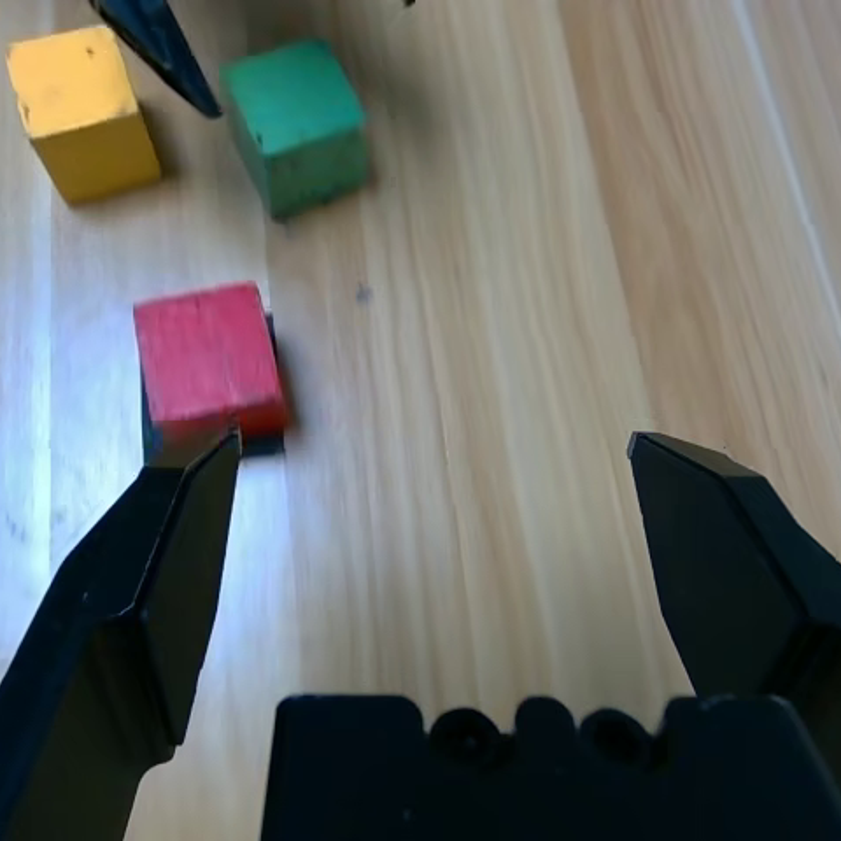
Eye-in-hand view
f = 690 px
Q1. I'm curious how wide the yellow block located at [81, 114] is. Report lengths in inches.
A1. 1.5 in

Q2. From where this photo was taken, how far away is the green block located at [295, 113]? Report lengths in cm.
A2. 24.6 cm

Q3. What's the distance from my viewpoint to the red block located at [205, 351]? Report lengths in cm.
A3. 21.5 cm

